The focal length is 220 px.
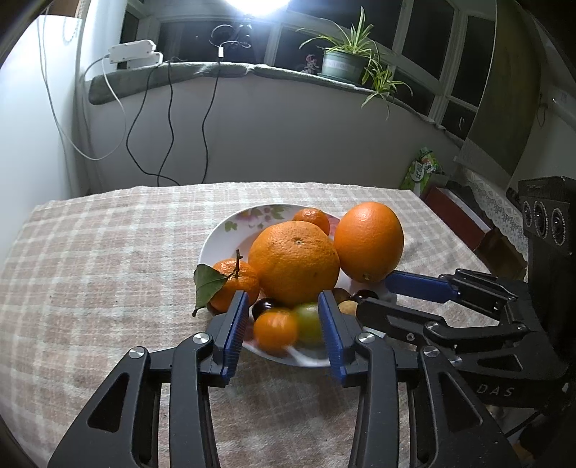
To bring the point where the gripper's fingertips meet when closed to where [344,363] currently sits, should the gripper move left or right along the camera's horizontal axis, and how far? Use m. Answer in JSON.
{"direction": "right", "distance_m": 0.022}

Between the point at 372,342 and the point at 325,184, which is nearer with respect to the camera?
the point at 372,342

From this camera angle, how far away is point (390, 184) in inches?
34.05

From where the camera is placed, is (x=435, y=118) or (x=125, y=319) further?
(x=435, y=118)

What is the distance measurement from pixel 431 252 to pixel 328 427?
300 mm

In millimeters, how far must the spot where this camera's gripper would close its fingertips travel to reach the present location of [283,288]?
22

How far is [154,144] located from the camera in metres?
0.454

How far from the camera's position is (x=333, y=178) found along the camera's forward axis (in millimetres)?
746

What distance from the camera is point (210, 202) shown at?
11.34 inches

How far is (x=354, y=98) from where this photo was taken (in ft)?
1.804

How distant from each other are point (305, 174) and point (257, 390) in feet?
2.149

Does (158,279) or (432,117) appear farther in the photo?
(432,117)

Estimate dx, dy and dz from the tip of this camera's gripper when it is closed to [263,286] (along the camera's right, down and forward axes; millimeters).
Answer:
(-15, -1, 28)

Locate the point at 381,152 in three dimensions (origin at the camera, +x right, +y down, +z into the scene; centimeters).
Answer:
(36.7, -32.6, 73.0)

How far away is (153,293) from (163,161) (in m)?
0.456

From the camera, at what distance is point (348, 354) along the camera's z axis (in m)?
0.072

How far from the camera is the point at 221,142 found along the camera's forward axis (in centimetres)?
53.7

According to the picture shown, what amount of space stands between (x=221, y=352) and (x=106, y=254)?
0.208 meters

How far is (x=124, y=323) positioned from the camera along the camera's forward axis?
14.3 centimetres

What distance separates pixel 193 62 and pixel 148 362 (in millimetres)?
585

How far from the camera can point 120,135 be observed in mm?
401

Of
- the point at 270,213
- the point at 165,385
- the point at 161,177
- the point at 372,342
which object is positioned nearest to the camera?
the point at 372,342

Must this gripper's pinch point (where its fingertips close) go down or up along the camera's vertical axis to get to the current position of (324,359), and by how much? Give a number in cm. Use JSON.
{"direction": "down", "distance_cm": 4.6}

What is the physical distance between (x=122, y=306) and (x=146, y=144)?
1.527 ft

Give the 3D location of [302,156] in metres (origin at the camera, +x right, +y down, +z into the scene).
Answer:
(0.058, -0.253, 0.647)

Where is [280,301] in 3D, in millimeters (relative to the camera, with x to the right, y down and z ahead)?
(-2, 46, 157)

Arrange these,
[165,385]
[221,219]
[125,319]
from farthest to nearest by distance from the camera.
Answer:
[221,219] → [125,319] → [165,385]
